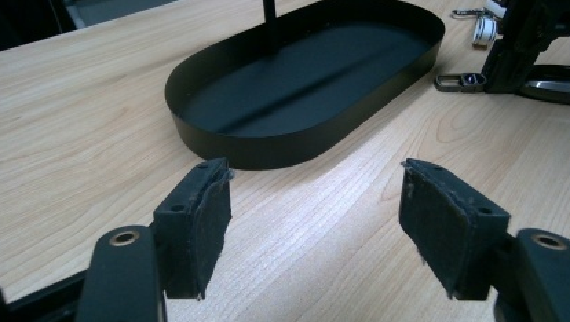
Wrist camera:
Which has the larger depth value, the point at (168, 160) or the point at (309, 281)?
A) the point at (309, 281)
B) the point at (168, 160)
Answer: B) the point at (168, 160)
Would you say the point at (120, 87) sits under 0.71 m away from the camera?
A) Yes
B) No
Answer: A) Yes
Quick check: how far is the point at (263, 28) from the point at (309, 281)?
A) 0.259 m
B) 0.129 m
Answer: A) 0.259 m
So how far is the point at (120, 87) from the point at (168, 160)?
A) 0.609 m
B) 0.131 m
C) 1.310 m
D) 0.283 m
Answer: B) 0.131 m
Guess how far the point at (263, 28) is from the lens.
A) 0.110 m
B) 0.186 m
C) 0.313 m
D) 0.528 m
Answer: C) 0.313 m
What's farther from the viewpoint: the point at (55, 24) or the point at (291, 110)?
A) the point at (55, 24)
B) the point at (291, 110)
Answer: A) the point at (55, 24)
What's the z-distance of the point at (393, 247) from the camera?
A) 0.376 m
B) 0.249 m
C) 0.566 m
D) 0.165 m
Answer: D) 0.165 m
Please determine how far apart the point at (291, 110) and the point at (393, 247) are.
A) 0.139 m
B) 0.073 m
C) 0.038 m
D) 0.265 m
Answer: A) 0.139 m
